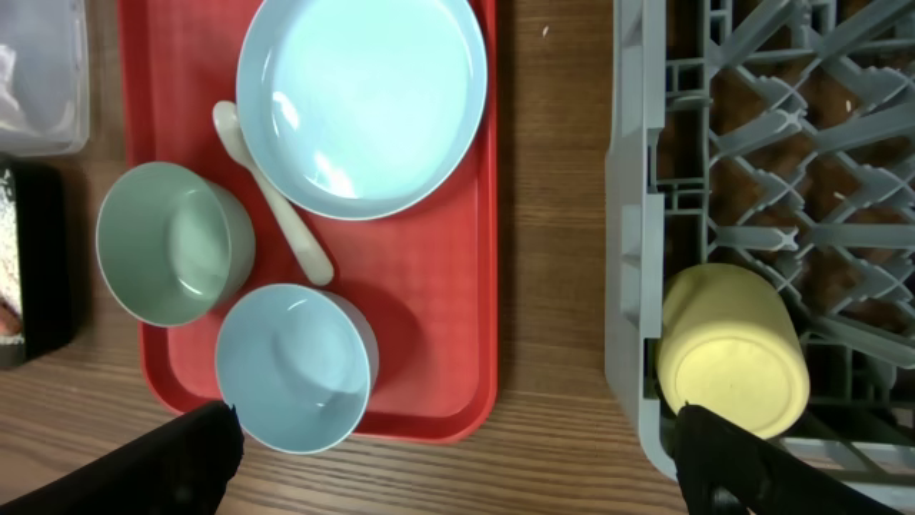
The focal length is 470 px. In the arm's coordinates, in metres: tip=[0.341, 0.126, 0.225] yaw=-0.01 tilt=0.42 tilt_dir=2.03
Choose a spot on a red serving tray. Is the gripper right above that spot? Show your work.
Red serving tray: pixel (415, 258)
Going straight down, the gripper lands at: (520, 288)
Offset right in the picture ≈ -0.076 m
Offset up in the picture ≈ 0.019 m
Picture right, in the arm's axes = (cos(yaw), sin(yaw)) = (cos(-0.01), sin(-0.01)) = (1.000, -0.010)
Picture up, in the arm's axes = (-sin(yaw), cos(yaw)) = (0.010, 1.000)
Move = offset right × picture right + offset up × picture up = -0.076 × (1.000, -0.010) + 0.019 × (0.010, 1.000) = (-0.076, 0.020) m
New position = tip + move = (0.341, 0.126) + (-0.076, 0.020) = (0.265, 0.146) m
Distance to move = √((-0.076)² + 0.020²) = 0.079 m
Lined up (within 0.02 m)? 0.079 ≥ 0.02, so no
